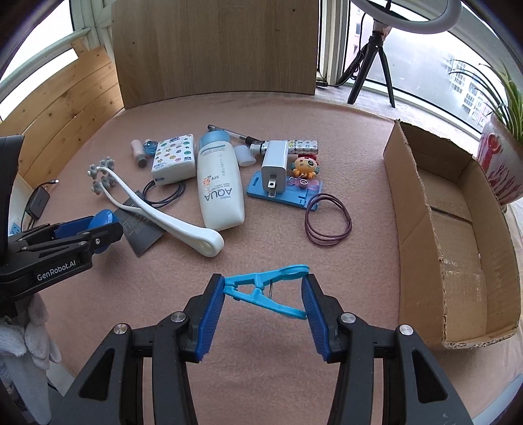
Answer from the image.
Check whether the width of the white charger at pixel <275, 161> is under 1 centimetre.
No
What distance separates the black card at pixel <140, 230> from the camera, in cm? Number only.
19.6
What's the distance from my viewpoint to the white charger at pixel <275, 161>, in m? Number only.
0.181
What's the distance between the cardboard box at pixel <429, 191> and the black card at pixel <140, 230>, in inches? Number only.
14.4
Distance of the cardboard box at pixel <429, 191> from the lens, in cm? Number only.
20.1
